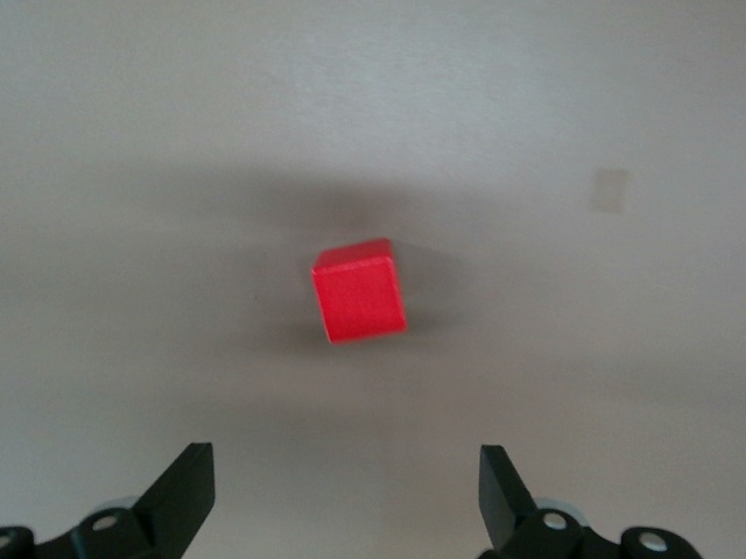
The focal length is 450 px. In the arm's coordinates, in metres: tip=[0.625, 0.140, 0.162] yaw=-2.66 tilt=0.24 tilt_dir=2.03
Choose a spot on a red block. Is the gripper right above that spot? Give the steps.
Red block: at (356, 282)
Going straight down, the gripper lands at: (360, 324)
Error right in the image ~ -0.002 m
Error up in the image ~ 0.027 m
Image right, in the arm's axes = (cos(yaw), sin(yaw)) = (cos(-2.66), sin(-2.66)) = (-0.886, -0.463)
Image up, in the arm's axes = (-sin(yaw), cos(yaw)) = (0.463, -0.886)
Move = error right * image right + error up * image up = -0.002 * (-0.886, -0.463) + 0.027 * (0.463, -0.886) = (0.014, -0.023) m
New position = tip + move = (0.625, 0.140) + (0.014, -0.023) = (0.639, 0.117) m
Distance to move = sqrt(0.014**2 + (-0.023)**2) = 0.027 m
Lined up (within 0.02 m)? 0.027 >= 0.02, so no
